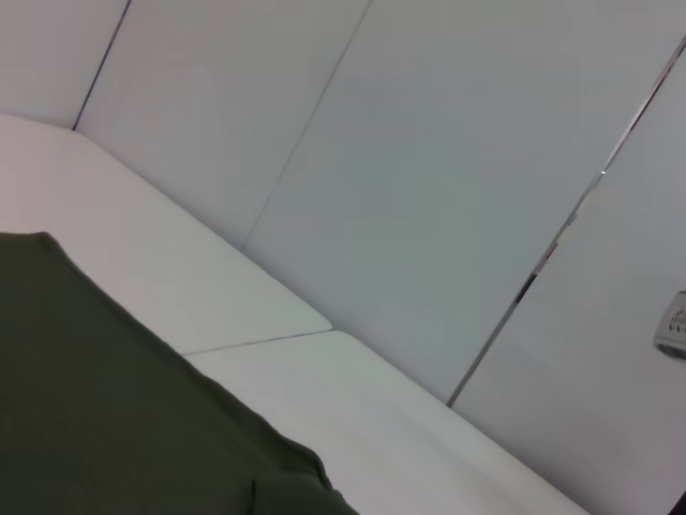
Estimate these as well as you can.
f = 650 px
Let me know the depth of the pale panelled wall at pixel 428,161. Tell me briefly.
Answer: Roughly 84.9 centimetres from the viewpoint.
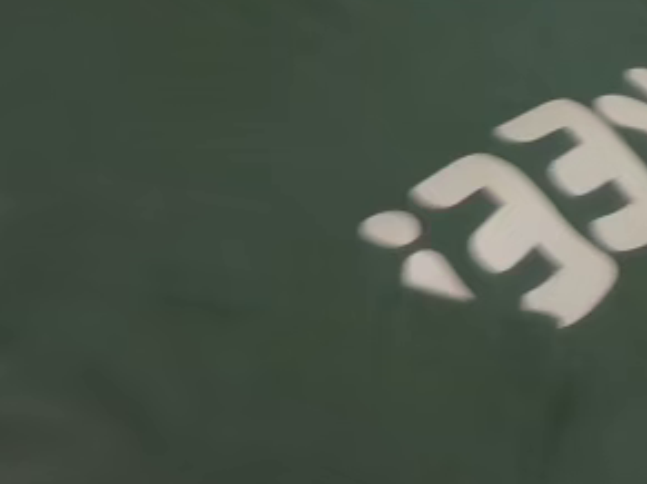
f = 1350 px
Let me know the depth of the shirt at pixel 147,47. Tell me briefly.
Answer: Roughly 37.0 centimetres from the viewpoint.
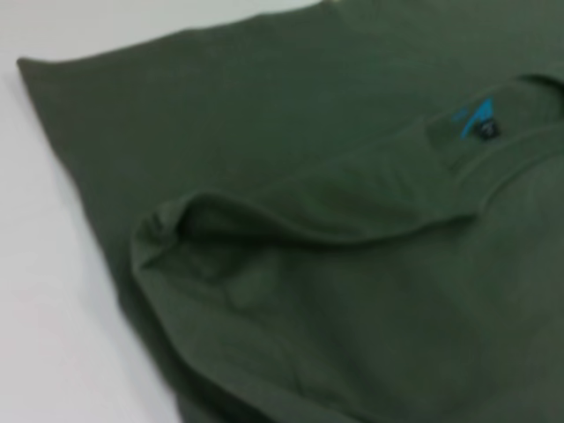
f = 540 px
Let me know the depth of point 312,304. Tell me briefly.
Answer: Roughly 27.5 centimetres from the viewpoint.
